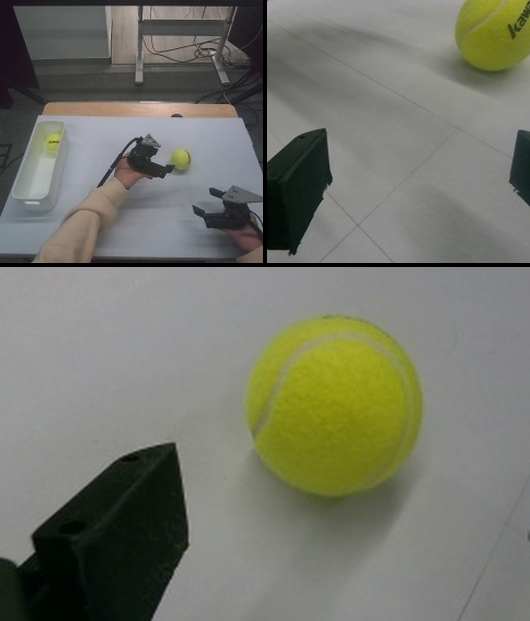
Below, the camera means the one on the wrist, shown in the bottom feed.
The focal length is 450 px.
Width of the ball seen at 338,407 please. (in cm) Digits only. 6.3
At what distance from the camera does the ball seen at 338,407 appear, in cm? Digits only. 14.3
